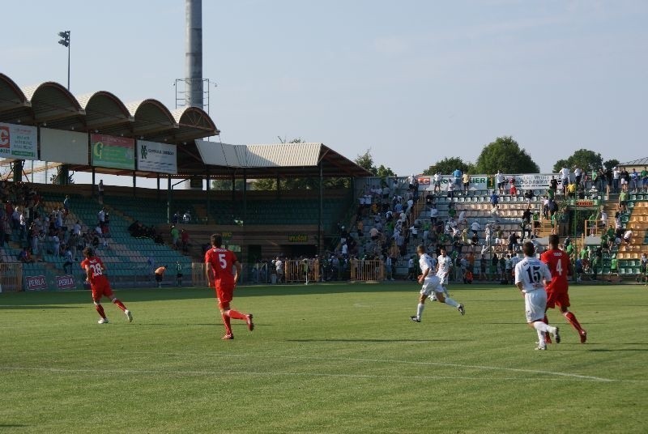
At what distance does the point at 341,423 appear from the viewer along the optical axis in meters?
10.2

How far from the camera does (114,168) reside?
5741 cm

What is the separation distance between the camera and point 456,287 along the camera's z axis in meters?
51.6

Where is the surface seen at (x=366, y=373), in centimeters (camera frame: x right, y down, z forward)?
(59, 217, 1402)

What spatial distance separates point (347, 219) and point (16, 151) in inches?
958

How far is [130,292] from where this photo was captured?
1829 inches

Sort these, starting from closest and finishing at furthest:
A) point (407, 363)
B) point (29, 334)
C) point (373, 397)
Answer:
point (373, 397)
point (407, 363)
point (29, 334)

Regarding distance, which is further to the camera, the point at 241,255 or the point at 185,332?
the point at 241,255

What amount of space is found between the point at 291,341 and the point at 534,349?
184 inches

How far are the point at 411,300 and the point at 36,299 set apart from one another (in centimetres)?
1398

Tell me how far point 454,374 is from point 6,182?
46115mm

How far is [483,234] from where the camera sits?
63906mm

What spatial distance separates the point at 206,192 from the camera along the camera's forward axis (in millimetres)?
68938

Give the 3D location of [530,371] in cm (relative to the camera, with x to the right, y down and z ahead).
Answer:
(286, 214, 1403)

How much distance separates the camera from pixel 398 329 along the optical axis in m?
21.8

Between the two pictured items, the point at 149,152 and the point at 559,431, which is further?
the point at 149,152

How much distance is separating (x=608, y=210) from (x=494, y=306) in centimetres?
3373

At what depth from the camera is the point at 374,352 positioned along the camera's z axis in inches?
664

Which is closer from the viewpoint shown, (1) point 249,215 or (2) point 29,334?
(2) point 29,334

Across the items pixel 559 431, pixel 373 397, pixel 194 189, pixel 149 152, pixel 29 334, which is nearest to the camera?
pixel 559 431

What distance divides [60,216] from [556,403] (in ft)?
151

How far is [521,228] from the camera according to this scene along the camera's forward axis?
207 ft

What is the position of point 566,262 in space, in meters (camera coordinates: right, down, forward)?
(4.51, 0.85, 18.80)
